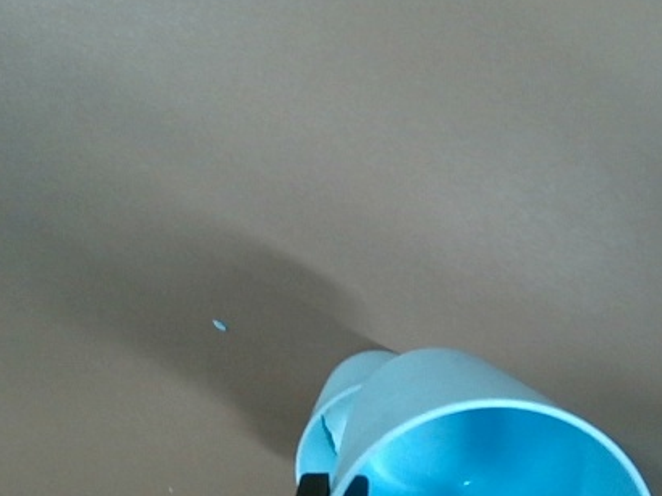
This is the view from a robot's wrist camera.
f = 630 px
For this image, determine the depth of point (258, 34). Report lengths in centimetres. 30.6 cm
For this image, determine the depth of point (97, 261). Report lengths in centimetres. 31.9 cm
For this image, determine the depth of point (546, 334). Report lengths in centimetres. 31.9 cm
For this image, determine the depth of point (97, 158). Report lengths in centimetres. 31.4 cm
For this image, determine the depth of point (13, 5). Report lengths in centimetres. 30.7 cm
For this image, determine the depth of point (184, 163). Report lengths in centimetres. 31.3 cm
